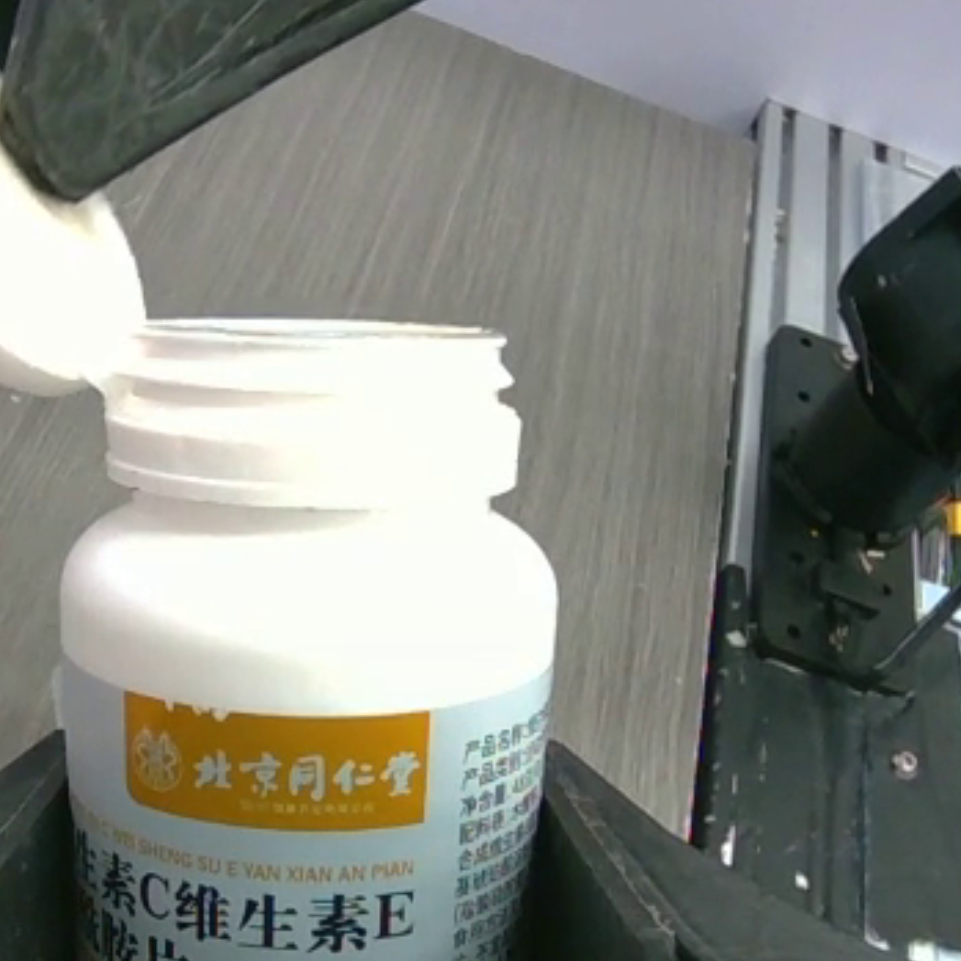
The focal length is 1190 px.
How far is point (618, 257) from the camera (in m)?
0.60
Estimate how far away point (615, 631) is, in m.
0.47
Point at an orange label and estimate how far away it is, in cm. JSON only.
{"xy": [257, 772], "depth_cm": 10.2}
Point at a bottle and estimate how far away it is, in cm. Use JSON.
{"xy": [307, 596], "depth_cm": 10.0}
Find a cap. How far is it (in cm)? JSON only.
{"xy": [6, 265], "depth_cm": 12.1}
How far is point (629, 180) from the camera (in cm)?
64.4
